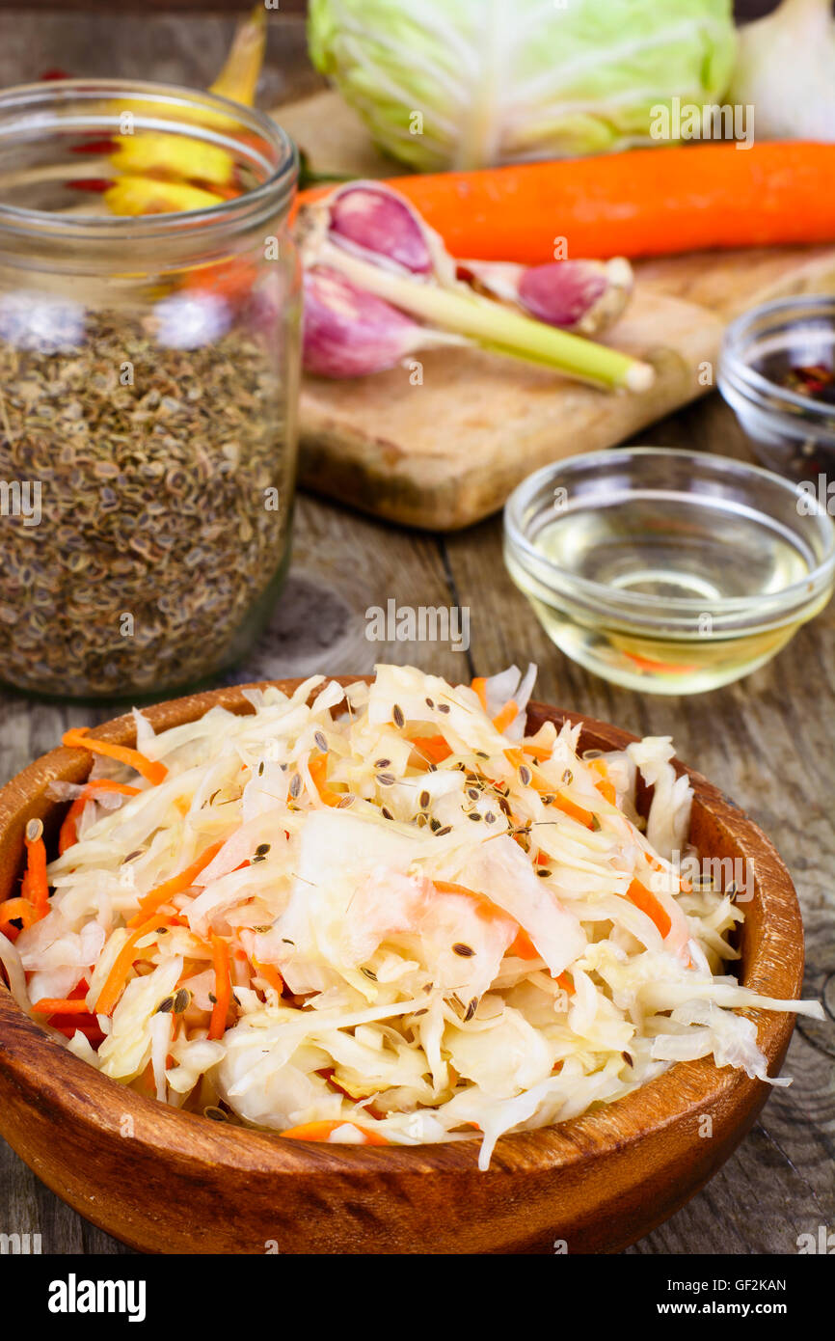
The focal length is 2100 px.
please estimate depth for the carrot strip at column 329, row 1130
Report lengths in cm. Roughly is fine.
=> Around 38 centimeters.
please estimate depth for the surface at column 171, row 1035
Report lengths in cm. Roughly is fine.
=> Around 39 centimeters.
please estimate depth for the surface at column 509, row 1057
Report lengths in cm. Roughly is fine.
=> Around 39 centimeters.
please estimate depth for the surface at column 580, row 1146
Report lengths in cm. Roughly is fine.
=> Around 37 centimeters.
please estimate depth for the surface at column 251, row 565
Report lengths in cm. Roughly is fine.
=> Around 53 centimeters.
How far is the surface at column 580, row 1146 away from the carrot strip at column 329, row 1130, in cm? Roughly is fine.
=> Around 5 centimeters.
